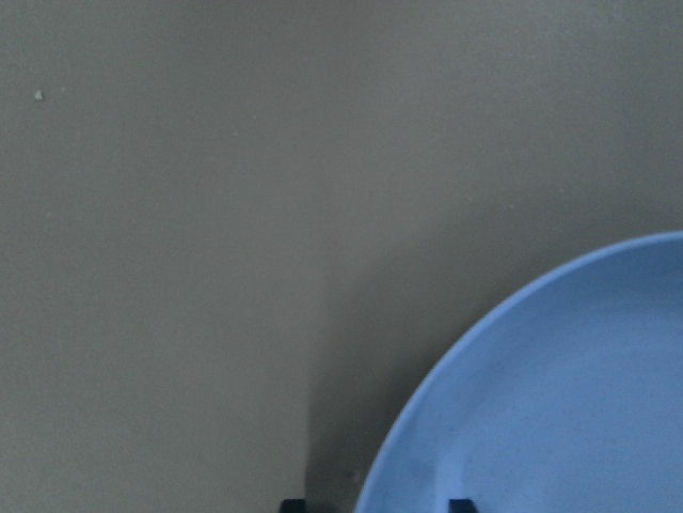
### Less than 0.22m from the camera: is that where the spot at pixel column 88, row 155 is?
Yes.

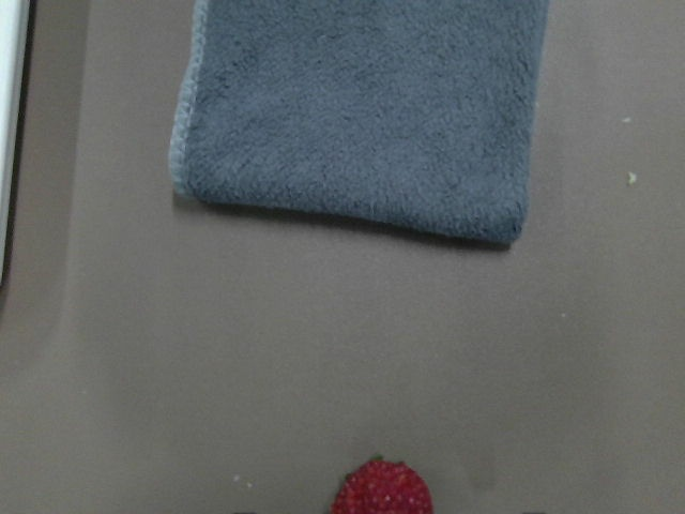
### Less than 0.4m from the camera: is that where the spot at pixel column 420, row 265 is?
Yes.

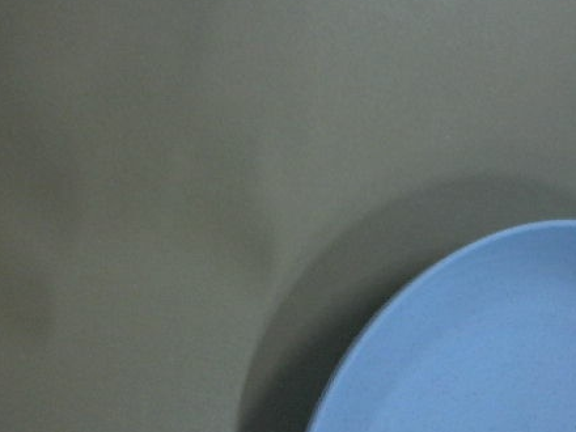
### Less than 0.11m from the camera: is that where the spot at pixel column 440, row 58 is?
No.

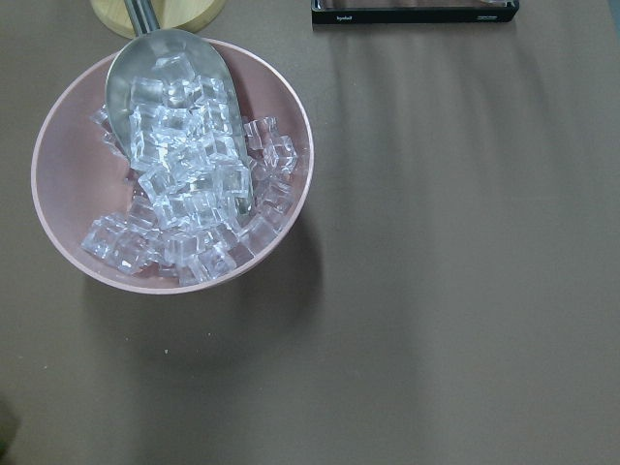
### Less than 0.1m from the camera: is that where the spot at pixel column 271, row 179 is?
No.

